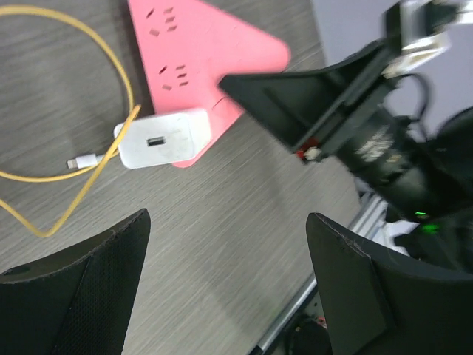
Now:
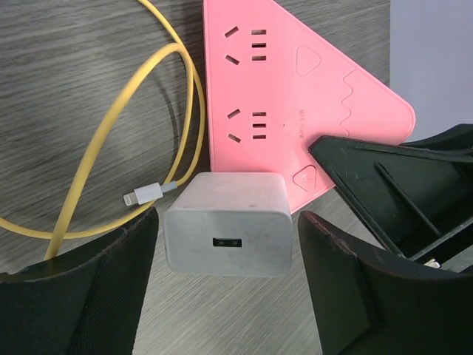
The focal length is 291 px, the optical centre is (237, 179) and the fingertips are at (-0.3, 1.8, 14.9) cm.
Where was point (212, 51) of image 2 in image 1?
[140, 30]
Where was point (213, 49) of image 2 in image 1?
[141, 28]
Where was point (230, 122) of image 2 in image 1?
[162, 77]
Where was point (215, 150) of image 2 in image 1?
[155, 99]
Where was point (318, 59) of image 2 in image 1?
[212, 21]
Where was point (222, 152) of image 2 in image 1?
[160, 100]
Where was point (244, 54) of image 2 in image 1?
[162, 27]
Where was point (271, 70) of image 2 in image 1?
[182, 34]
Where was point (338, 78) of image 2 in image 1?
[228, 31]
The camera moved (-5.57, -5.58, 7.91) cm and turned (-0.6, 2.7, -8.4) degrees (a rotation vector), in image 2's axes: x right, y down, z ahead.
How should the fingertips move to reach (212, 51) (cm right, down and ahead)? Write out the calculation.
In image 1: (140, 30)
Lens distortion: small
Corrected for the turn = (140, 30) rotated by (0.6, -2.7, 8.4) degrees = (148, 10)
Shift in x = 148 - 212 = -64 px
Pixels from centre = 148 - 237 = -89 px
Depth = (focal length * move right - pixels from centre * move ahead) / shift = (291 * (-5.57) - (-89) * 7.91) / (-64) = (-1620.87 - (-703.99)) / (-64) = -916.88 / (-64) = 14.3 cm
Right of the camera = (x - centre x) * depth / focal length = (212 - 237) * 14.3 / 291 = -1.2 cm
Down from the camera = (y - centre y) * depth / focal length = (51 - 179) * 14.3 / 291 = -6.3 cm
From the fingertips = (right, down, depth) - fingertips = (-1.2, -6.3, 14.3) - (-0.3, 1.8, 14.9) = (-0.9, -8.1, -0.6) cm
Would closing now pinch that exact spot? no
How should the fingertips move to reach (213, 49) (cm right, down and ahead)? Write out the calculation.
In image 1: (141, 28)
Lens distortion: small
Corrected for the turn = (141, 28) rotated by (0.6, -2.7, 8.4) degrees = (149, 8)
Shift in x = 149 - 213 = -64 px
Pixels from centre = 149 - 237 = -88 px
Depth = (focal length * move right - pixels from centre * move ahead) / shift = (291 * (-5.57) - (-88) * 7.91) / (-64) = (-1620.87 - (-696.08)) / (-64) = -924.79 / (-64) = 14.4 cm
Right of the camera = (x - centre x) * depth / focal length = (213 - 237) * 14.4 / 291 = -1.2 cm
Down from the camera = (y - centre y) * depth / focal length = (49 - 179) * 14.4 / 291 = -6.4 cm
From the fingertips = (right, down, depth) - fingertips = (-1.2, -6.4, 14.4) - (-0.3, 1.8, 14.9) = (-0.9, -8.2, -0.5) cm
Would closing now pinch that exact spot? no
